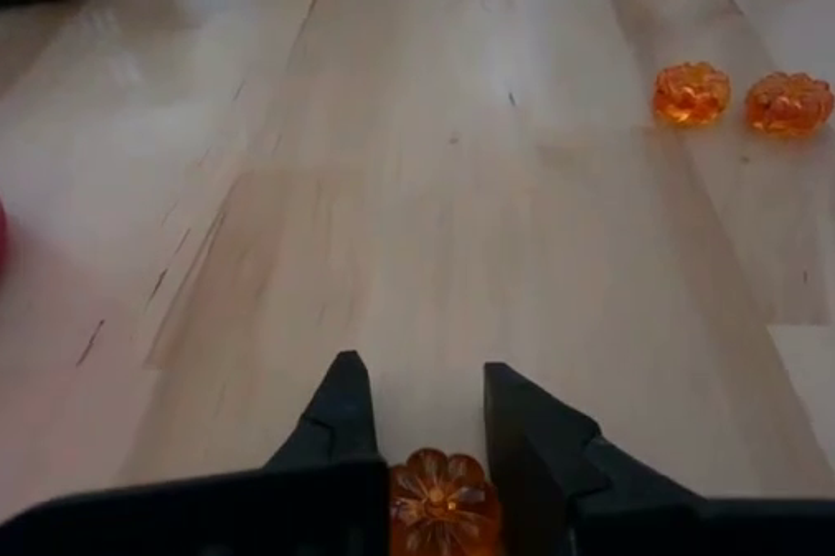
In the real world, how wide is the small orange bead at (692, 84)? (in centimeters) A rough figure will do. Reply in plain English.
Edge to edge, the small orange bead at (692, 84) spans 2 cm.
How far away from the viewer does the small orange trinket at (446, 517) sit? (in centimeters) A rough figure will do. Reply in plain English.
Seen from the camera, the small orange trinket at (446, 517) lies at a depth of 9 cm.
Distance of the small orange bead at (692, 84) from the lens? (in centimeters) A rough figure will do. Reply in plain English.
The camera is separated from the small orange bead at (692, 84) by 17 cm.
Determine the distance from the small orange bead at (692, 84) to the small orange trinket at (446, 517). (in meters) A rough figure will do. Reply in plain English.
Between the small orange bead at (692, 84) and the small orange trinket at (446, 517), the distance is 0.15 m.
